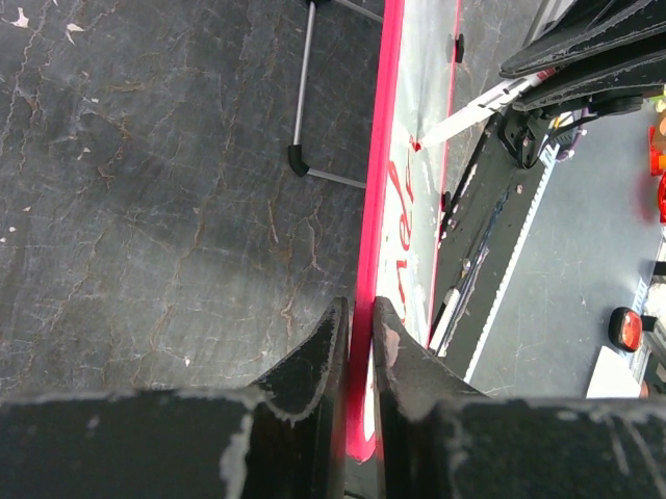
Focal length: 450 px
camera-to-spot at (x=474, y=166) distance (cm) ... 48.9
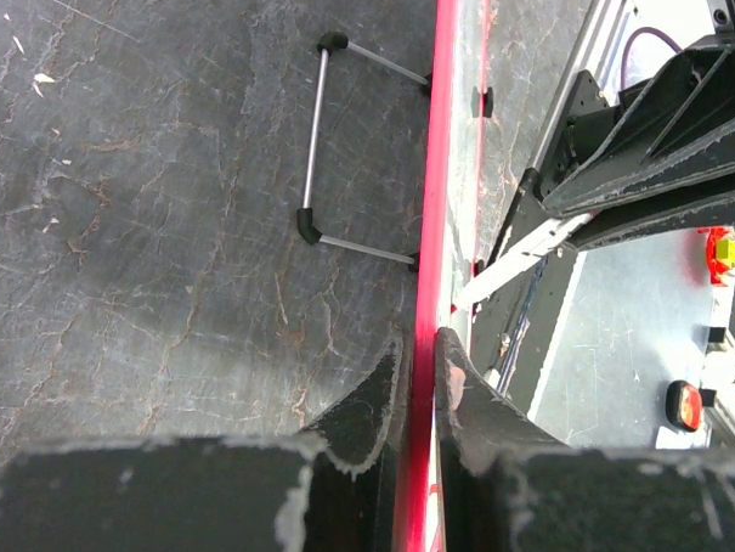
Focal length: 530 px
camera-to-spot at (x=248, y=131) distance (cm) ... 34.9
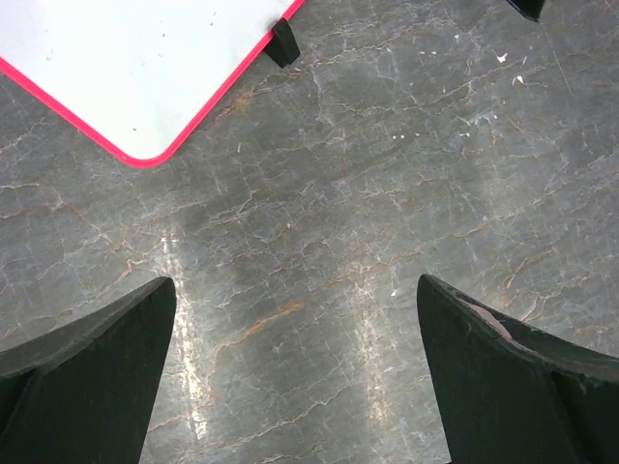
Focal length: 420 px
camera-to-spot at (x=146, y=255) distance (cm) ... 31.4
